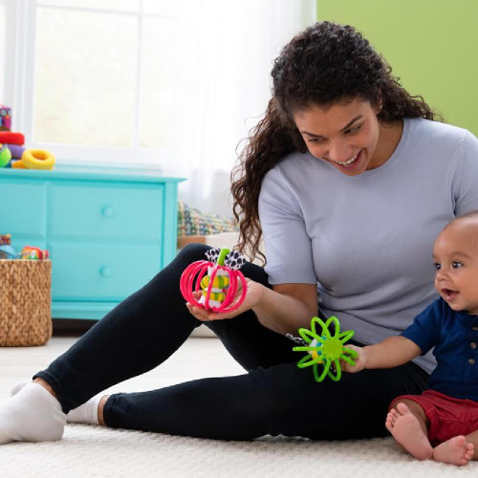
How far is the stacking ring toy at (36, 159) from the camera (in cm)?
330.9
